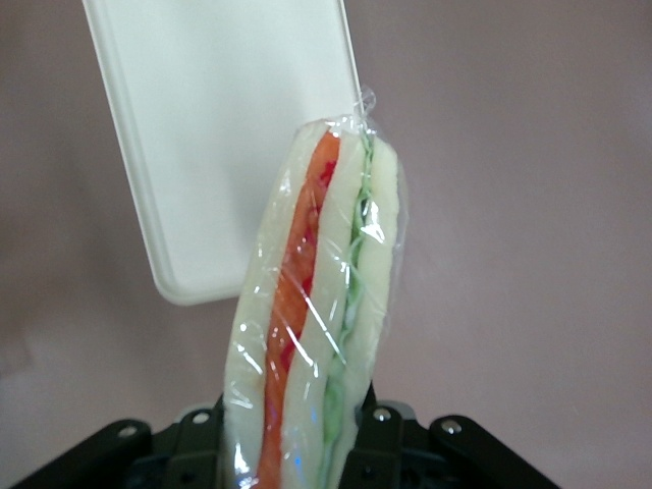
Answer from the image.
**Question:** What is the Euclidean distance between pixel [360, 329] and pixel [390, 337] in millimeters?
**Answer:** 332mm

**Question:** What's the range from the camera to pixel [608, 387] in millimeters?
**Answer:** The depth is 445mm.

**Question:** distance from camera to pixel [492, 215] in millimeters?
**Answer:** 428mm from the camera.

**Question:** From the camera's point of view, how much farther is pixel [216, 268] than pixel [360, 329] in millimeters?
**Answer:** Something like 315mm.

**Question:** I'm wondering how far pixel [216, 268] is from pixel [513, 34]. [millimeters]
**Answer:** 406mm

